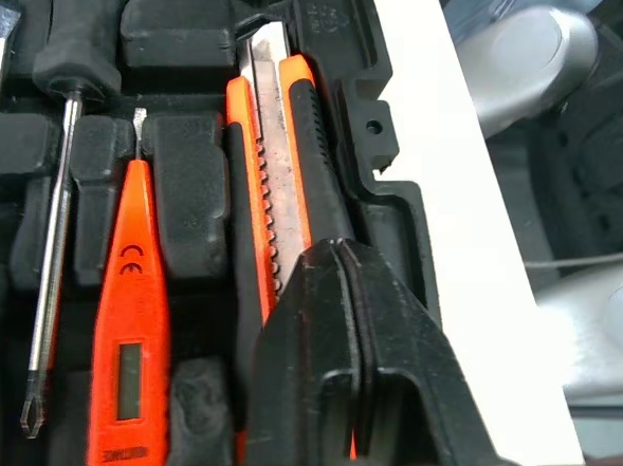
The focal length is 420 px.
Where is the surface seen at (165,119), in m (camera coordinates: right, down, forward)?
(-0.042, -0.032, 0.118)

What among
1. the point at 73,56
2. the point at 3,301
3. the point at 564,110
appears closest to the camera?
the point at 3,301

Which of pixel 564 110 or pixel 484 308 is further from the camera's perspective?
pixel 564 110

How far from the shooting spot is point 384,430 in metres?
0.06

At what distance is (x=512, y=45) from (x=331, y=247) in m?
0.34

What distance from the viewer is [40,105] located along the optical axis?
125 mm

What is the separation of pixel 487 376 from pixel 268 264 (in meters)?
0.08

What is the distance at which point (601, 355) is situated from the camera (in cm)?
29.9

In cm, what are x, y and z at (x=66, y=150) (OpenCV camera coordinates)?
(-6.7, -2.3, 11.2)

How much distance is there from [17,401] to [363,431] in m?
0.08

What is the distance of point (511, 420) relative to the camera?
124 mm

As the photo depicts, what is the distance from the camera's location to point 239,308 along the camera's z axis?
0.11 meters

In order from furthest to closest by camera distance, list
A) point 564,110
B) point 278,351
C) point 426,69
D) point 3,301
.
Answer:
1. point 564,110
2. point 426,69
3. point 3,301
4. point 278,351

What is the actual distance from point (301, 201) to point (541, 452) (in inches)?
3.99

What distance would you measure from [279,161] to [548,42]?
0.31 m

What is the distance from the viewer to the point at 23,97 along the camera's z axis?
125 millimetres

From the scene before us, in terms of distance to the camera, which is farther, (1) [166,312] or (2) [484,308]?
(2) [484,308]

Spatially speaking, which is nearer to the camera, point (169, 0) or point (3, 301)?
point (3, 301)

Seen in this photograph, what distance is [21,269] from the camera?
0.10m

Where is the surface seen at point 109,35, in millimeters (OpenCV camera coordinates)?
(-64, -63, 130)

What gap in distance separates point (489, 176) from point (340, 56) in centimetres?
6.9

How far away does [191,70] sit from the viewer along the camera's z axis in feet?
0.44

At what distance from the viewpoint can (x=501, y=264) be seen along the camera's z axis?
0.463ft
